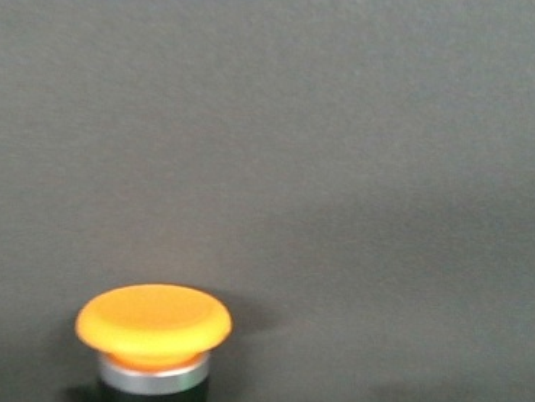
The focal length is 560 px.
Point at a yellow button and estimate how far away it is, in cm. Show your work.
Location: (151, 325)
Endpoints: (76, 327), (231, 327)
Size in pixels = 231 − 76 = 155 px
Real size ≈ 4.1 cm
Depth = focal length × real size ÷ size in pixels = 560 × 4.1 ÷ 155 = 14.8 cm
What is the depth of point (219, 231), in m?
0.163
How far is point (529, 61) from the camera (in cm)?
15.5
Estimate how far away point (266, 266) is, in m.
0.165
